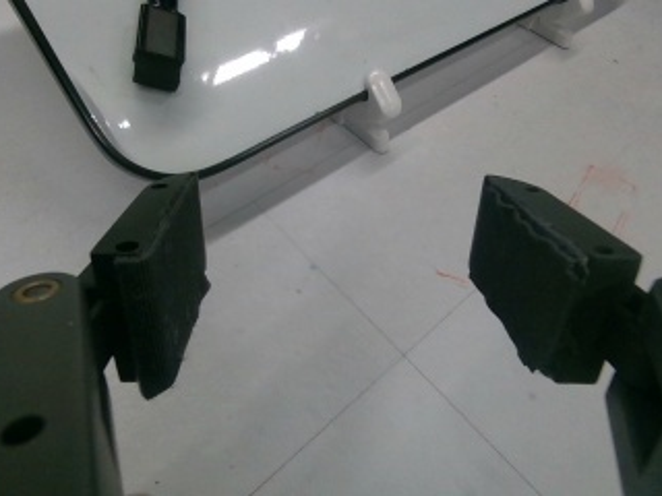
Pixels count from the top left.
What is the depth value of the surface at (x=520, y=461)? 15.0 centimetres.
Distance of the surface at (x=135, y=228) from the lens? 8.2 centimetres.
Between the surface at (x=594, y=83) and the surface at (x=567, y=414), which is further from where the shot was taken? The surface at (x=594, y=83).
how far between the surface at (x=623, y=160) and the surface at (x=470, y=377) 16.1 centimetres.
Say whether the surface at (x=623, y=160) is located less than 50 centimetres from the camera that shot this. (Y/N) Y.
